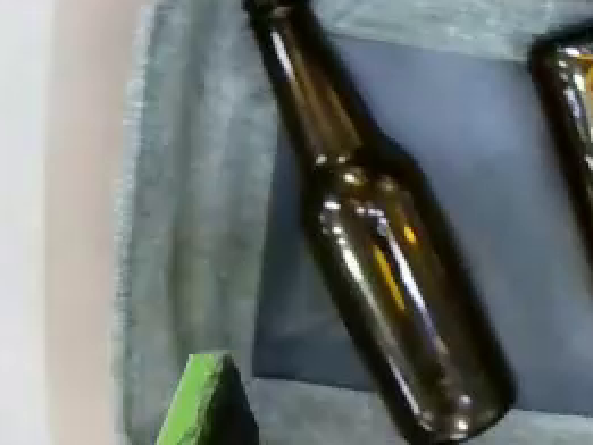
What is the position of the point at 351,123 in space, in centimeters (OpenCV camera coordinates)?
(2.1, -3.8, 31.2)

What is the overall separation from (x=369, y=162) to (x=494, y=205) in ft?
0.22

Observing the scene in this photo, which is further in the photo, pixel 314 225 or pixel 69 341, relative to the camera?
pixel 69 341

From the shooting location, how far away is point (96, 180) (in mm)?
384

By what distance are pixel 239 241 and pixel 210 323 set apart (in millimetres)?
39

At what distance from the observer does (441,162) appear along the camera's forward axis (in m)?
0.34

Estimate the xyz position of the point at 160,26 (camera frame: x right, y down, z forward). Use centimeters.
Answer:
(-4.9, -6.8, 28.1)

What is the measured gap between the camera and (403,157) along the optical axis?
1.022 feet

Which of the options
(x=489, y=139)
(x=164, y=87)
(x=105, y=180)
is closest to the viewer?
(x=164, y=87)

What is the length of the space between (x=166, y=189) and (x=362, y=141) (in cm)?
7.9

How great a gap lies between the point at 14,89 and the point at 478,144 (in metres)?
1.16

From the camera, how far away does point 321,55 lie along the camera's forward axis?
31.0cm

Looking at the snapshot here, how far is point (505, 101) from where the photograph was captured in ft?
1.09

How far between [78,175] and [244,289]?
97 mm

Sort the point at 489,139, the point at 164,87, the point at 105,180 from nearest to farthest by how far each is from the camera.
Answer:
the point at 164,87 < the point at 489,139 < the point at 105,180

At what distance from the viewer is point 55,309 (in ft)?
1.32

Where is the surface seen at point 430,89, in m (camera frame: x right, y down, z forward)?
(0.056, -0.055, 0.337)

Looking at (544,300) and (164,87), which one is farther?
(544,300)

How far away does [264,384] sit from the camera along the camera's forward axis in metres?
0.38

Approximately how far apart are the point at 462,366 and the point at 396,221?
6.2 cm

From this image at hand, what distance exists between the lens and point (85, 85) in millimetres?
376

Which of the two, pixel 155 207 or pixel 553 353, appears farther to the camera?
pixel 553 353

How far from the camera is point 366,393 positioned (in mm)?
369
